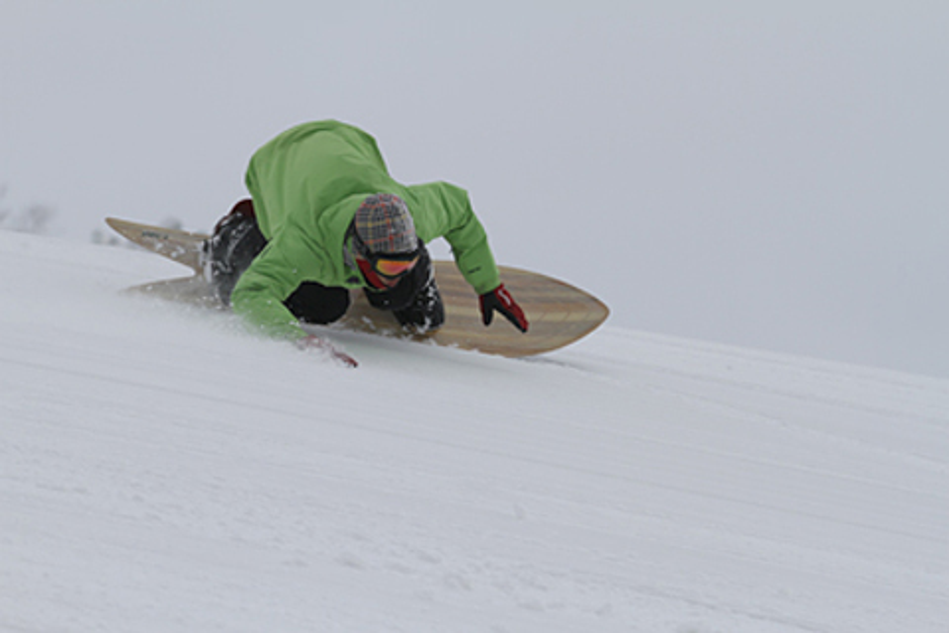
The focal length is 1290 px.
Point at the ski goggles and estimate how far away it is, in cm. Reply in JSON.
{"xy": [388, 260], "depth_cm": 375.5}
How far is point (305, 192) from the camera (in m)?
3.94
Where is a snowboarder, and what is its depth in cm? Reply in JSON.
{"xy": [345, 240], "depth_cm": 380.2}
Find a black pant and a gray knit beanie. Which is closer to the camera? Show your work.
Black pant: at (313, 293), depth ≈ 420.5 cm
Gray knit beanie: at (386, 224), depth ≈ 371.0 cm
Compare the depths: 371.0 < 420.5
Closer to the camera: gray knit beanie
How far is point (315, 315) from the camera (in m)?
4.27
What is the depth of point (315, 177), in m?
3.96
